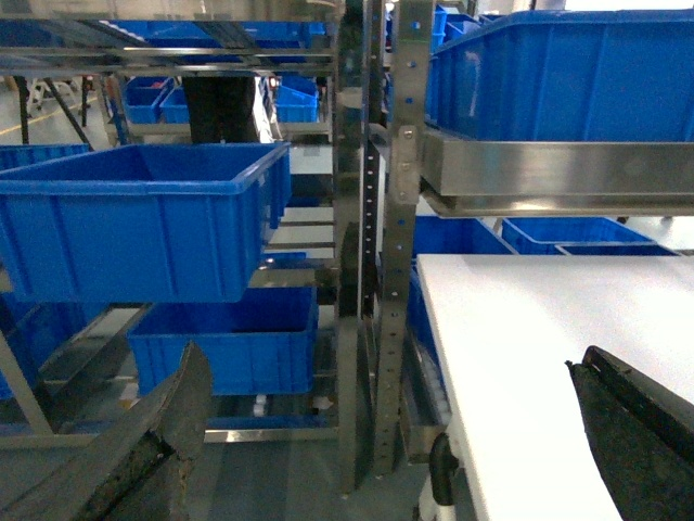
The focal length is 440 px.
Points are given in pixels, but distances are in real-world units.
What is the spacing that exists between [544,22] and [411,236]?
37.1 cm

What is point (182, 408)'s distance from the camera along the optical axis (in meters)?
0.09

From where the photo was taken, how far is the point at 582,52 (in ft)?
1.76

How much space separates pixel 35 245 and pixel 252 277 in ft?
0.98

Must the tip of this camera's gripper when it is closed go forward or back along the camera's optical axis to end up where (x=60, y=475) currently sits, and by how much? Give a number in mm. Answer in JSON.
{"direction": "back", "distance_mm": 31}

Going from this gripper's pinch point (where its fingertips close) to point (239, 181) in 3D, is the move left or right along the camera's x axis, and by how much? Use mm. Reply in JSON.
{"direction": "left", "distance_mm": 161}

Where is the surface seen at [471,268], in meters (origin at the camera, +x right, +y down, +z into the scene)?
(0.166, -0.003, 0.654)

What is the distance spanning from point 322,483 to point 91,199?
2.966 ft

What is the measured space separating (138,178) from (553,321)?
2.875ft

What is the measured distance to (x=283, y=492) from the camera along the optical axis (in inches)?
43.78

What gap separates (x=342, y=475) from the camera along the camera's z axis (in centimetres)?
106.0

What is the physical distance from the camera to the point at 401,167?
709 millimetres

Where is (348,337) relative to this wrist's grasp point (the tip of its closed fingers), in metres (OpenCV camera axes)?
(-0.028, 0.104, 0.739)

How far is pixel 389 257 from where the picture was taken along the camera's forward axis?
2.603 feet

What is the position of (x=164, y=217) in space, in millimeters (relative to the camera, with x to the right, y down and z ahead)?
(-247, -67, 557)

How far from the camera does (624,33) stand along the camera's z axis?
0.53m

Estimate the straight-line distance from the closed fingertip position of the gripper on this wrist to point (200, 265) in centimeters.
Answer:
53.9

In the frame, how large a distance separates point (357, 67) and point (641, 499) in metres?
0.63

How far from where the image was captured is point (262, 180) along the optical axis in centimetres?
72.9

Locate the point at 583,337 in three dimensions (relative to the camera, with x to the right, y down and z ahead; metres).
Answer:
(0.269, 0.079, 0.526)

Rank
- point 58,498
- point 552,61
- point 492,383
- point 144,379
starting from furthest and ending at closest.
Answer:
1. point 144,379
2. point 552,61
3. point 492,383
4. point 58,498

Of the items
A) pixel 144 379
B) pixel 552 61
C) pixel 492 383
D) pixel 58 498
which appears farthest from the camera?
pixel 144 379

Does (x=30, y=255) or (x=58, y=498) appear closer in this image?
(x=58, y=498)

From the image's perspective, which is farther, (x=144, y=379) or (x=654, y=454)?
(x=144, y=379)

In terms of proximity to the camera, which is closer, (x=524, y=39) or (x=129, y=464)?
(x=129, y=464)

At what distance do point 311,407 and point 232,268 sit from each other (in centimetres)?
84.0

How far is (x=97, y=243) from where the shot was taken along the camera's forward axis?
56.5 centimetres
